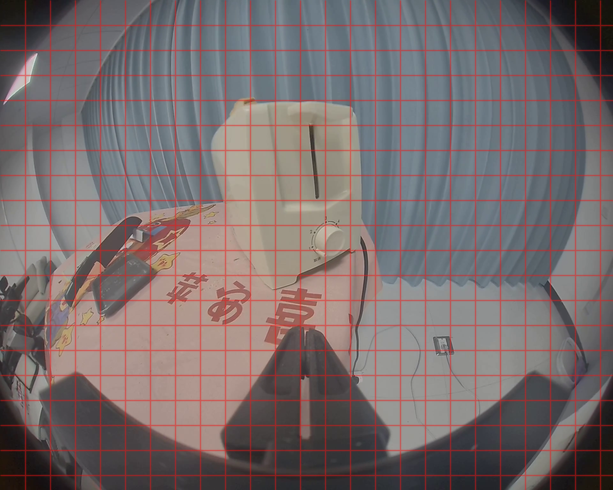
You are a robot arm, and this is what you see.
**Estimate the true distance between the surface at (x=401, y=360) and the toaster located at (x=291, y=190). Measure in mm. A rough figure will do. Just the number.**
985

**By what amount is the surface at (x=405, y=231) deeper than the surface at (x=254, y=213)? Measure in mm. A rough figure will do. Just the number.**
760

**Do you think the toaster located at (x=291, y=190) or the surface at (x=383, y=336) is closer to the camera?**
toaster located at (x=291, y=190)

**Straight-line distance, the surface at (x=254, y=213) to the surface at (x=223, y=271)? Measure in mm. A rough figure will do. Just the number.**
115

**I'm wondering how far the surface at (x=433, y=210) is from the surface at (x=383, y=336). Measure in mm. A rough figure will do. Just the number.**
760

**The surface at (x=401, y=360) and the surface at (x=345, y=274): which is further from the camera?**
surface at (x=401, y=360)

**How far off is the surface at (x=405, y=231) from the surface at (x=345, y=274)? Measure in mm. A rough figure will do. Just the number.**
893

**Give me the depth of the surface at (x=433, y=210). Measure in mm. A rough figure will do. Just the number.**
769

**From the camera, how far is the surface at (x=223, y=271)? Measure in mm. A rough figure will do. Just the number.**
196

